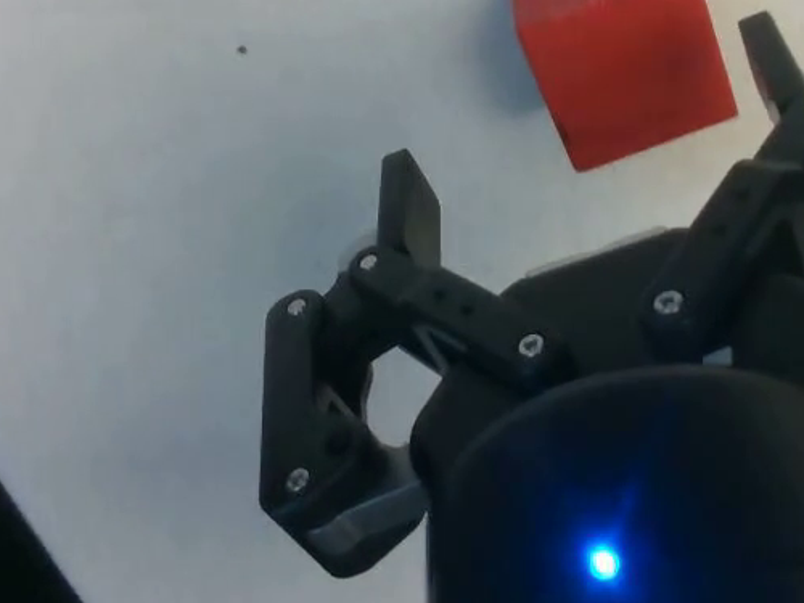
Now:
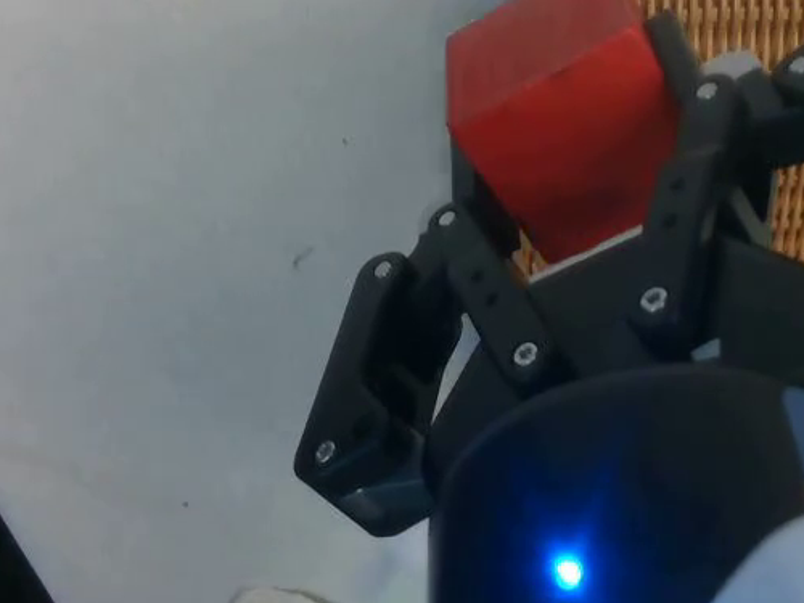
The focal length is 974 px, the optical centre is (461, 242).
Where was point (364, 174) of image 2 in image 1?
out of view
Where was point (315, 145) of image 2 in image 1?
out of view
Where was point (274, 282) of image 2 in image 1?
out of view
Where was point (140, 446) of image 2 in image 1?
out of view
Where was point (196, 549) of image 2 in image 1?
out of view
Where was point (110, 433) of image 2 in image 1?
out of view
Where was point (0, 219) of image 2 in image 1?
out of view
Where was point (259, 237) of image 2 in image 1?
out of view
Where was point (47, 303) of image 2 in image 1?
out of view
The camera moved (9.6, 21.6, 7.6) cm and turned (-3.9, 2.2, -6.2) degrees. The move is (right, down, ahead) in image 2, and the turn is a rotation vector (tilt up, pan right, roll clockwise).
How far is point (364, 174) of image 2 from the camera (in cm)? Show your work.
Match in image 1: out of view, so can't triangulate
Estimated depth ≈ 43.8 cm
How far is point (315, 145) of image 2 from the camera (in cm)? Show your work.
Match in image 1: out of view, so can't triangulate
Estimated depth ≈ 43.0 cm
